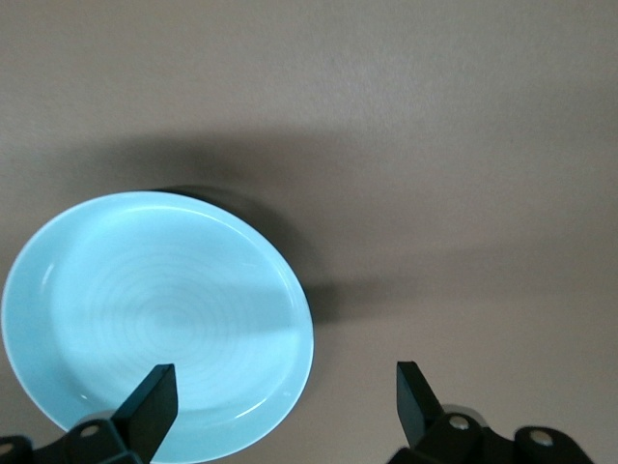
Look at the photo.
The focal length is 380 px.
**how far ahead of the gripper tips is the plate seen at (154, 313) along its axis**
0.082 m

**Should the hand be moved left or right to match up with the plate seen at (154, 313)?**
left

